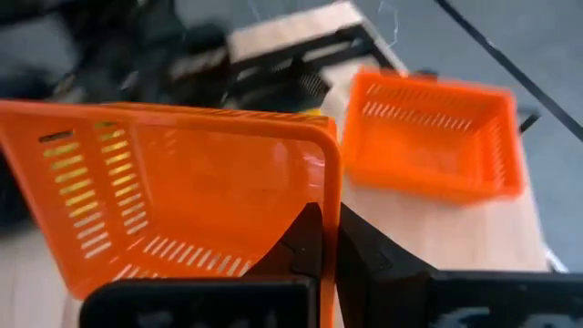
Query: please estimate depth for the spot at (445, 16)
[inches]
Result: 76.6
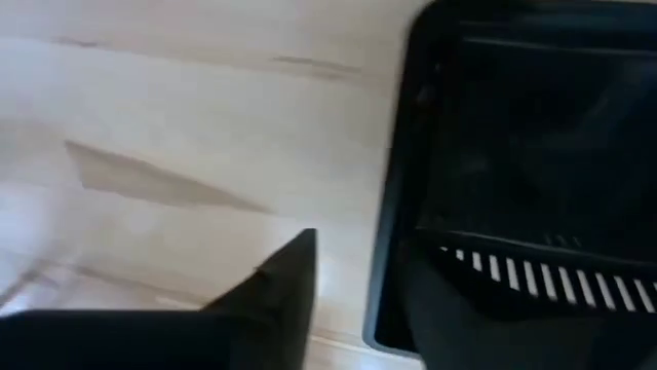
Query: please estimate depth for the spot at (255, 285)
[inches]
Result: 2.6
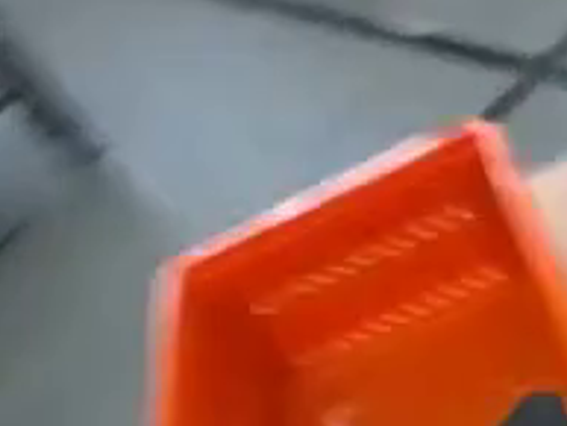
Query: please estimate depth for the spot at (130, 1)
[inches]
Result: 149.1
